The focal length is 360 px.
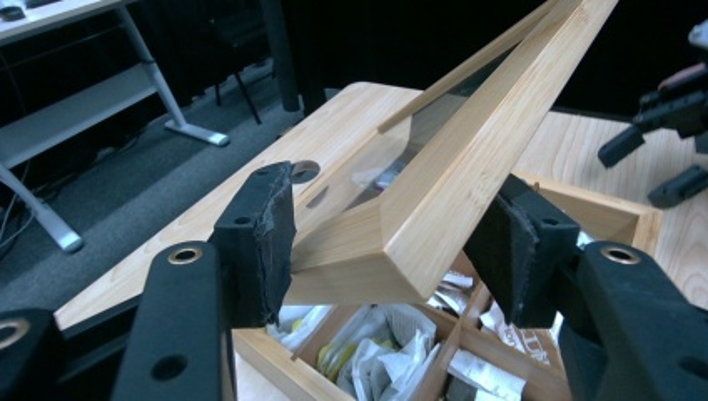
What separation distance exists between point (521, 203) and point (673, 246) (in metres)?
0.331

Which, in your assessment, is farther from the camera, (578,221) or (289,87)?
(289,87)

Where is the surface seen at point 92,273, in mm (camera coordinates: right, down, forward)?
(-951, 269, 1313)

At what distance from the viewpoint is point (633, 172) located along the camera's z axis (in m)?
0.380

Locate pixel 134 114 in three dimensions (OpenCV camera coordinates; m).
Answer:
(-1.230, -0.482, 2.027)

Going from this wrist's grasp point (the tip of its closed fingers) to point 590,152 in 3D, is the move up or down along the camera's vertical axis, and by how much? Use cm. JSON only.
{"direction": "up", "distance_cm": 6.1}

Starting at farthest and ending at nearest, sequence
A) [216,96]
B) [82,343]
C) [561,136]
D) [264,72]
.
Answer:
[264,72] > [216,96] > [561,136] > [82,343]

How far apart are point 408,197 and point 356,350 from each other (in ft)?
0.545

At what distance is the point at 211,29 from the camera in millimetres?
1732

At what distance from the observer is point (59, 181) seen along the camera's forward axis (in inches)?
69.99

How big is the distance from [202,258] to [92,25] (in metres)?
2.141

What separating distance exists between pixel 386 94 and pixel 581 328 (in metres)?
0.561

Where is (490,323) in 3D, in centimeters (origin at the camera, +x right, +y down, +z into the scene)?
(9.2, 8.3, 24.1)

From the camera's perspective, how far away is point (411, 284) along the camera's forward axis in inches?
2.59

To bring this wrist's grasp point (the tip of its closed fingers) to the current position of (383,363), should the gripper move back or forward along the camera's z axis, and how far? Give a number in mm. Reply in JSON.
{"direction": "forward", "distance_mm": 97}

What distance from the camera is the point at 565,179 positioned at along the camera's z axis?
1.268 feet

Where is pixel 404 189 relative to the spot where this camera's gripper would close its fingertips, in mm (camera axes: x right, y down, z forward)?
(2, -9, -27)

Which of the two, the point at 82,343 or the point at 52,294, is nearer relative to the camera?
the point at 82,343

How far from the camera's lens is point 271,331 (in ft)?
0.837

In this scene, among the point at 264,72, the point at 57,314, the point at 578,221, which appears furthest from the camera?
the point at 264,72

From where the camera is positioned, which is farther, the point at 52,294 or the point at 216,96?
the point at 216,96

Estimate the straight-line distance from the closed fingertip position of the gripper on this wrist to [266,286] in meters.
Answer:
0.045

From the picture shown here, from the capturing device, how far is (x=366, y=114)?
55.1cm

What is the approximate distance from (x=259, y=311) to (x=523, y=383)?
18.1cm

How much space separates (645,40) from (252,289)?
0.640 metres

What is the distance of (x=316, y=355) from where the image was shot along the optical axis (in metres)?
0.222

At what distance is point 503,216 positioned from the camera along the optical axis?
84mm
